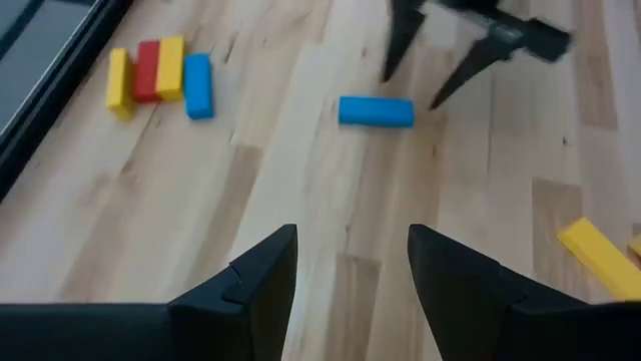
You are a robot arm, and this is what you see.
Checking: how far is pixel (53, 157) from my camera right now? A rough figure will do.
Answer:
32 cm
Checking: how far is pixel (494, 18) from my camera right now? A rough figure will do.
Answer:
26 cm
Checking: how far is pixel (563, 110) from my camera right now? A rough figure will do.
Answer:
34 cm
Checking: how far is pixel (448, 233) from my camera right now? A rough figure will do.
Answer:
29 cm
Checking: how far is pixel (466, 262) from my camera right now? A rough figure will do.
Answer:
8 cm
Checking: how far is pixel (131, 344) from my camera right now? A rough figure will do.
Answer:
4 cm
